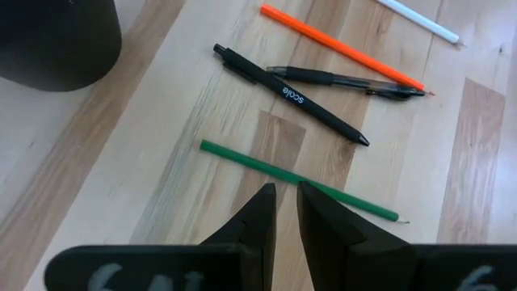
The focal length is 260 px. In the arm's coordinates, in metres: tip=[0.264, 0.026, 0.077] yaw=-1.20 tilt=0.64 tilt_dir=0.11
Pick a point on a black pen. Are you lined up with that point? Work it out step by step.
Black pen: pixel (290, 94)
Where the gripper would land if lowered straight down: (252, 205)
Offset right in the picture ~ 0.028 m
Offset up in the picture ~ 0.086 m
Picture right, in the arm's axes = (cos(yaw), sin(yaw)) = (cos(-1.20), sin(-1.20)) = (0.362, -0.932)
Picture up, in the arm's axes = (-sin(yaw), cos(yaw)) = (0.932, 0.362)
Move = offset right * picture right + offset up * picture up = 0.028 * (0.362, -0.932) + 0.086 * (0.932, 0.362) = (0.090, 0.005) m
Target = tip + move = (0.264, 0.026) + (0.090, 0.005) = (0.354, 0.031) m
Distance to move = sqrt(0.090**2 + 0.005**2) = 0.090 m
Lined up (within 0.02 m)? 0.090 >= 0.02, so no
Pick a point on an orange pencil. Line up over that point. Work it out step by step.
Orange pencil: pixel (339, 47)
Where the gripper would land if lowered straight down: (252, 205)
Offset right in the picture ~ 0.074 m
Offset up in the picture ~ 0.136 m
Picture right, in the arm's axes = (cos(yaw), sin(yaw)) = (cos(-1.20), sin(-1.20)) = (0.362, -0.932)
Picture up, in the arm's axes = (-sin(yaw), cos(yaw)) = (0.932, 0.362)
Move = offset right * picture right + offset up * picture up = 0.074 * (0.362, -0.932) + 0.136 * (0.932, 0.362) = (0.154, -0.020) m
Target = tip + move = (0.264, 0.026) + (0.154, -0.020) = (0.418, 0.006) m
Distance to move = sqrt(0.154**2 + (-0.020)**2) = 0.155 m
Lined up already (within 0.02 m)? 0.155 >= 0.02, so no
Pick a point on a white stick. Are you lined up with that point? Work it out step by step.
White stick: pixel (420, 22)
Where the gripper would land if lowered straight down: (252, 205)
Offset right in the picture ~ 0.162 m
Offset up in the picture ~ 0.175 m
Picture right, in the arm's axes = (cos(yaw), sin(yaw)) = (cos(-1.20), sin(-1.20)) = (0.362, -0.932)
Picture up, in the arm's axes = (-sin(yaw), cos(yaw)) = (0.932, 0.362)
Move = offset right * picture right + offset up * picture up = 0.162 * (0.362, -0.932) + 0.175 * (0.932, 0.362) = (0.222, -0.088) m
Target = tip + move = (0.264, 0.026) + (0.222, -0.088) = (0.486, -0.062) m
Distance to move = sqrt(0.222**2 + (-0.088)**2) = 0.239 m
Lined up (within 0.02 m)? 0.239 >= 0.02, so no
